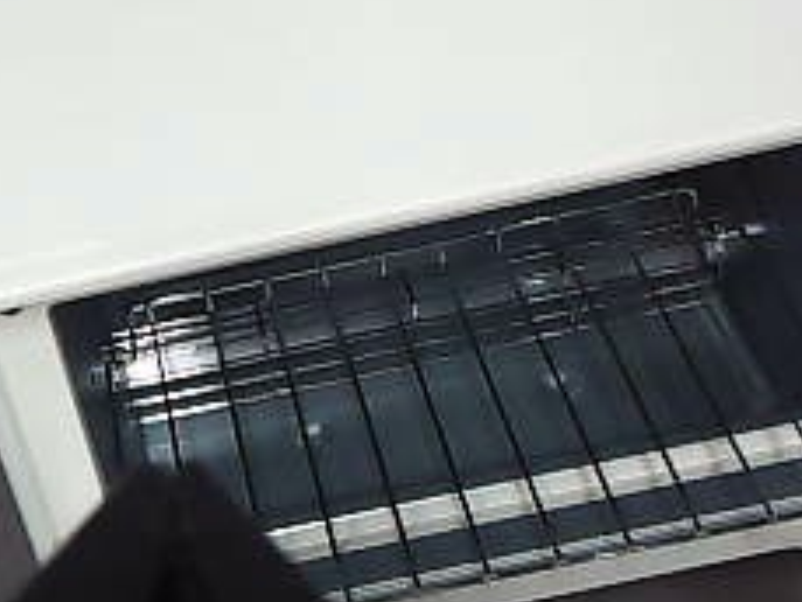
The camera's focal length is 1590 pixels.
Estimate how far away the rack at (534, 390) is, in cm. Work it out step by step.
Real size ≈ 24.0 cm
Edges: (158, 468), (758, 346)
Size in the image = √((758 − 158)² + (468 − 346)²) = 612 px
Depth = focal length × real size / size in the image = 1590 × 24.0 / 612 = 62.4 cm
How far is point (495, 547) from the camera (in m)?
0.575
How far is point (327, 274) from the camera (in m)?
0.683
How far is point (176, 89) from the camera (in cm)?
52.9
